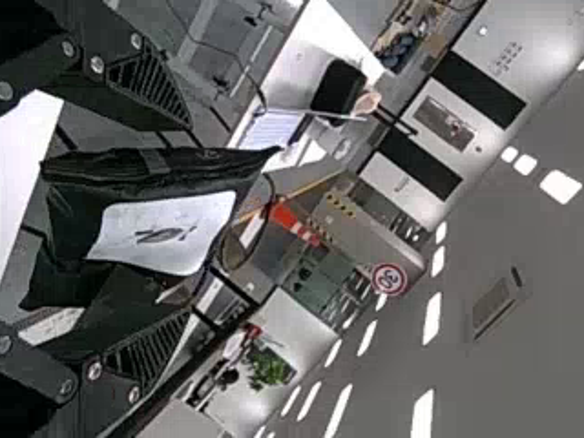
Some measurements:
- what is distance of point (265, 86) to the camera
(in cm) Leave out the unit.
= 106.2
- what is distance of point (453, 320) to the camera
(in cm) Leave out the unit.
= 466.3
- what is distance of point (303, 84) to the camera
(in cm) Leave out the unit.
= 128.1
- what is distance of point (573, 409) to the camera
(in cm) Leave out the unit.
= 211.1
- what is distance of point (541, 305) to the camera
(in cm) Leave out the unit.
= 314.8
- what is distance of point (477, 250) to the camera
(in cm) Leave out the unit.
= 560.1
